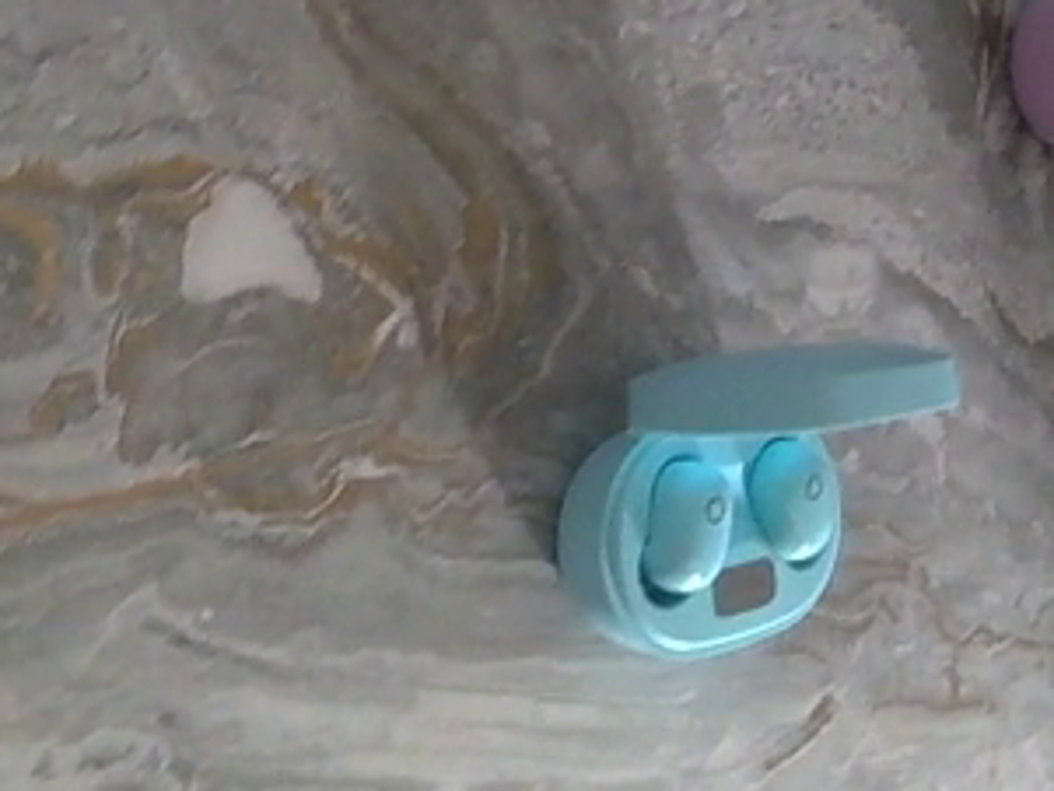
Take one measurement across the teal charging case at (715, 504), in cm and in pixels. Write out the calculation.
Physical size ~ 5.8 cm
Endpoints: (617, 641), (827, 348)
Size in the image = sqrt((827 - 617)**2 + (641 - 348)**2) = 360 px
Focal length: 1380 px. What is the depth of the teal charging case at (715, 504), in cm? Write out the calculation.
Distance from the camera = focal length * physical size / size in the image = 1380 * 5.8 / 360 = 22.2 cm
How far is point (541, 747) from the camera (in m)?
0.231
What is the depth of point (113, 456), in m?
0.183
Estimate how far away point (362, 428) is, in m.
0.208
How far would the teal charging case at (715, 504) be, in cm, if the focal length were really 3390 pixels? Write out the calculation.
Distance from the camera = focal length * physical size / size in the image = 3390 * 5.8 / 360 = 54.6 cm
